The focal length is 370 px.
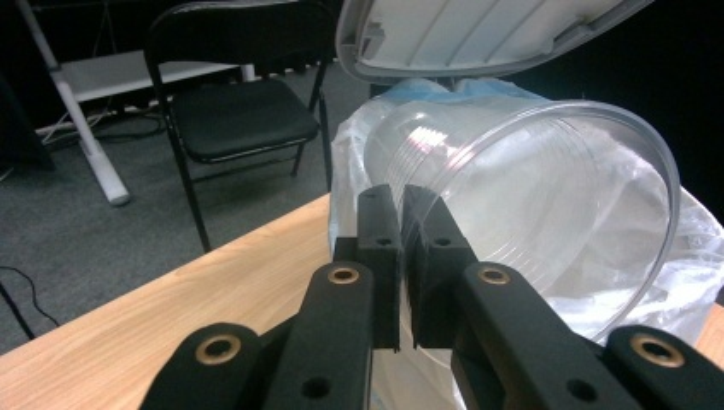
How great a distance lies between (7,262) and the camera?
1157mm

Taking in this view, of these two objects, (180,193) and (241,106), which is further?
(180,193)

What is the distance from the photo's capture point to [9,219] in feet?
4.21

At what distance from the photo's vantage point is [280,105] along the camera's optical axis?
44.14 inches

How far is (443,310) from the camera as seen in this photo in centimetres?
8.3

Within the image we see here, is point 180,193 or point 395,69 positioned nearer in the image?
point 395,69

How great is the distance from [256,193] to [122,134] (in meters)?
0.82

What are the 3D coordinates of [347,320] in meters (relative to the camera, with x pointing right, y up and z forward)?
(-0.002, -0.019, 0.061)

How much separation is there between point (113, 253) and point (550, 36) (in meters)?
1.36

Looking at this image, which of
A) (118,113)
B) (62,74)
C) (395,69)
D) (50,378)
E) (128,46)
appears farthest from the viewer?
(118,113)

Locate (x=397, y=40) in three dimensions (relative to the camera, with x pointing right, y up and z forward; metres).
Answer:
(0.022, 0.104, 0.231)

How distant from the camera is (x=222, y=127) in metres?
1.01

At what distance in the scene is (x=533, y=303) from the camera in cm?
6.5

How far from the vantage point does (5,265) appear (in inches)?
45.11

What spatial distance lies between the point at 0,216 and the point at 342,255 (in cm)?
174.0

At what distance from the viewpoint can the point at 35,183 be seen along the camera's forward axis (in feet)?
4.68

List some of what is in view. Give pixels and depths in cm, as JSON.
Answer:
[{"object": "black folding chair", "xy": [239, 111], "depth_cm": 107.4}, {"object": "raised lid", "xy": [478, 35], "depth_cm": 24.9}]

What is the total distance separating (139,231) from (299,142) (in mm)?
692
